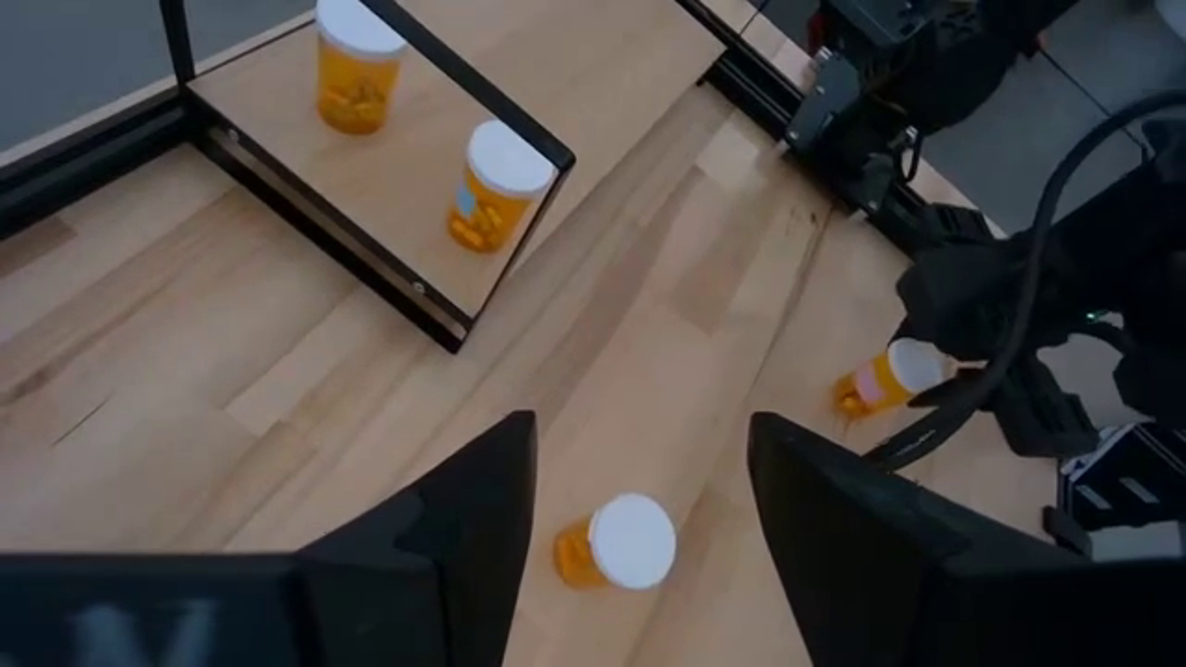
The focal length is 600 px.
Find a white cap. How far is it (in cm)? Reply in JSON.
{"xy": [632, 530], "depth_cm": 29.9}
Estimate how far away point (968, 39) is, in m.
0.467
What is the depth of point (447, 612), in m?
0.059
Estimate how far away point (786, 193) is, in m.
0.587
